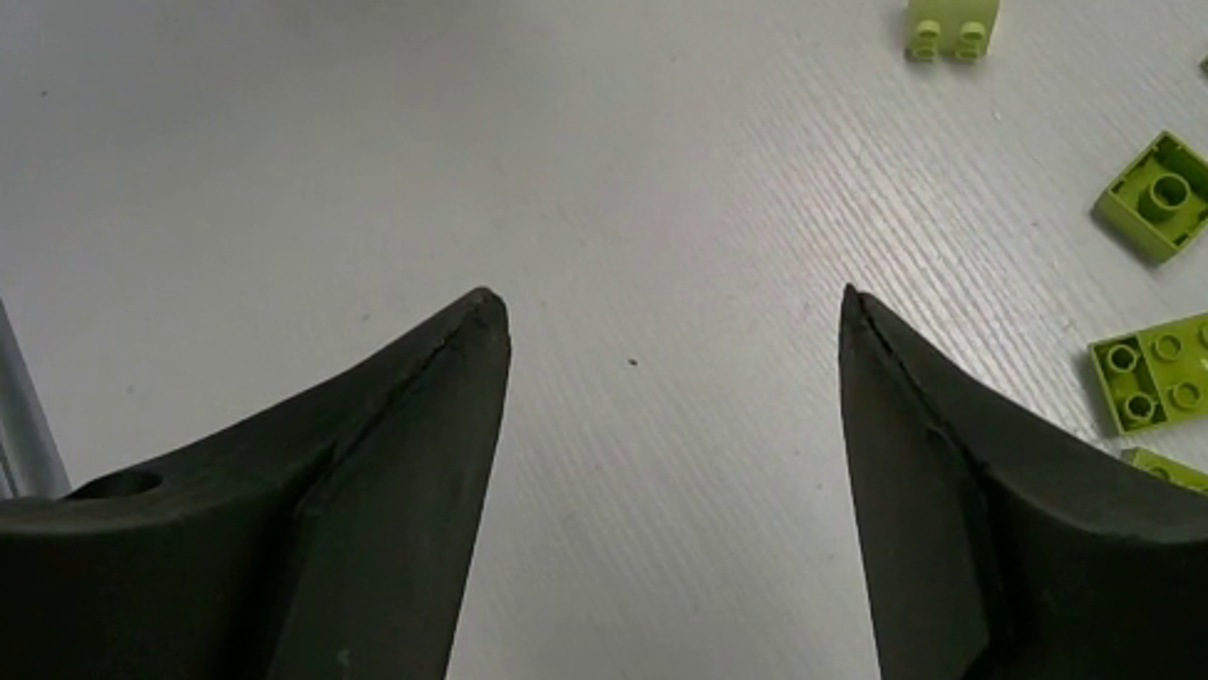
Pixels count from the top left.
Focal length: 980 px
> The small block at pixel 1167,197: how wide? Report lengths in mm.
Approx. 38 mm.
